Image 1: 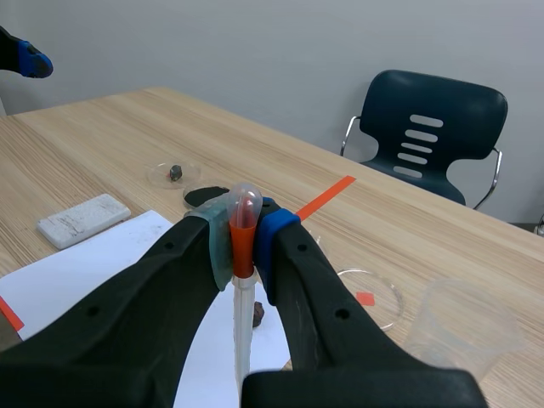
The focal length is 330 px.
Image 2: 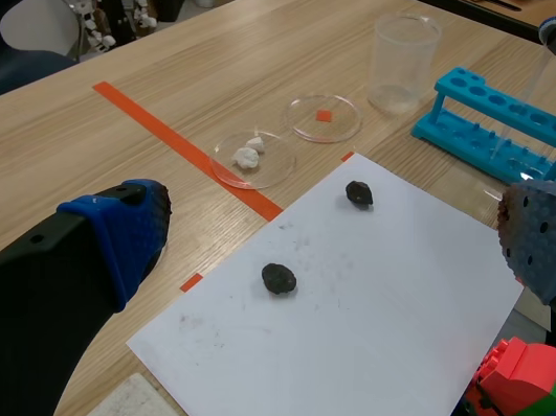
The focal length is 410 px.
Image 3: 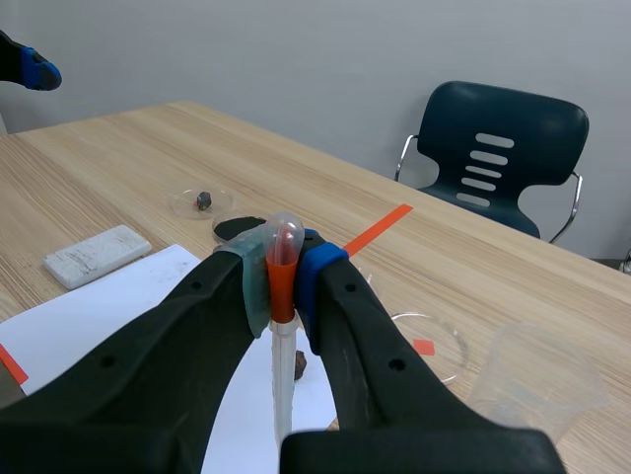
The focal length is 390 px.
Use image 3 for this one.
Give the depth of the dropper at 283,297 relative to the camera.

0.116 m.

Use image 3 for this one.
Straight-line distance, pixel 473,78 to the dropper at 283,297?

Roughly 1.299 m.

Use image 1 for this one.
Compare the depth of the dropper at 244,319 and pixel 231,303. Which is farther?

I think pixel 231,303.

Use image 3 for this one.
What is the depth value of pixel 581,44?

About 1.132 m from the camera.

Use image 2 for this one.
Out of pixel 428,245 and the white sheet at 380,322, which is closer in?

The white sheet at 380,322 is in front.

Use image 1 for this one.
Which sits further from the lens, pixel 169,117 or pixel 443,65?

Pixel 443,65, by depth.

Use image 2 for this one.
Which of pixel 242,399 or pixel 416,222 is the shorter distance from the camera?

Pixel 242,399 is closer.

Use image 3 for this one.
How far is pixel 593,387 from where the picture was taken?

0.264 m or so.

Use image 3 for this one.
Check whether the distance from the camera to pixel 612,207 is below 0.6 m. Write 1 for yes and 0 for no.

0

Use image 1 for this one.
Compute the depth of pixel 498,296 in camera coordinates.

It's about 0.425 m away.

